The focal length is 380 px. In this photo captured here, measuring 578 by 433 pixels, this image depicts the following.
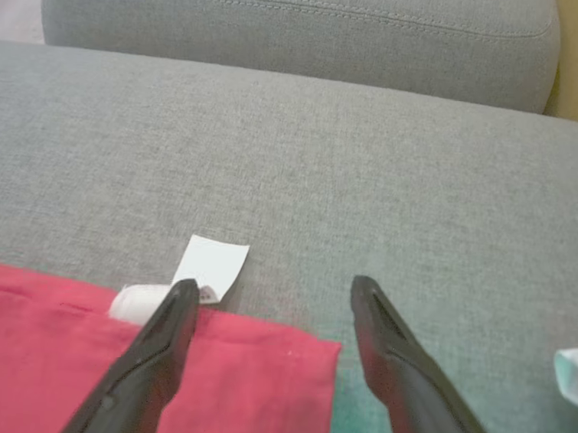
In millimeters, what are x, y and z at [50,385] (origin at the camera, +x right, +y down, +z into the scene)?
(-76, 54, 110)

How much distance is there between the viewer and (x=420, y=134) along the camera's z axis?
22.3cm

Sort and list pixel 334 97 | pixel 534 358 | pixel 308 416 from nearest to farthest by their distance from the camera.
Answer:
pixel 308 416
pixel 534 358
pixel 334 97

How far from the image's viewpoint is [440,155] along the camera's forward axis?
0.689ft

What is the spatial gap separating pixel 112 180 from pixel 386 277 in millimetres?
130

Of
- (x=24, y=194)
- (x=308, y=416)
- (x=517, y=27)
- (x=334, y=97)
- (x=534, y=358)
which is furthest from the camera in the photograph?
(x=517, y=27)

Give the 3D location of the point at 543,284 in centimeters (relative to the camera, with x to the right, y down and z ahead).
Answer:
(10.7, 2.9, 16.1)

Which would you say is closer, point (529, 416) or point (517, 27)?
point (529, 416)

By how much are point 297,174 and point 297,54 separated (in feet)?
0.78

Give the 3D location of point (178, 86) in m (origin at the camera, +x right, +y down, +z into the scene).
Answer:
(-0.067, -0.079, 0.236)

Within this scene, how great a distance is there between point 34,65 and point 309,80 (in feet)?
0.58

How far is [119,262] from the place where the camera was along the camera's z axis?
0.15 metres

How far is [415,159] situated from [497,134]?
66mm

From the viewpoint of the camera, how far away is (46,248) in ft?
0.48

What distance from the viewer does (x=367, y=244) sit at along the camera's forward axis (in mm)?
164

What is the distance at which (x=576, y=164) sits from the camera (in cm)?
22.0

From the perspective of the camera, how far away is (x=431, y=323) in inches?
5.64

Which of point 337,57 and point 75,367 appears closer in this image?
point 75,367

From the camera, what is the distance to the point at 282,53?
383mm

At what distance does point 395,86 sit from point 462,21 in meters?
0.08

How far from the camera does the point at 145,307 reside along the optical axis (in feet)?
0.42

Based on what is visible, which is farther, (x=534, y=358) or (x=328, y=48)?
(x=328, y=48)

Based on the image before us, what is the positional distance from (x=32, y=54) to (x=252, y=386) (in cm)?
26.4
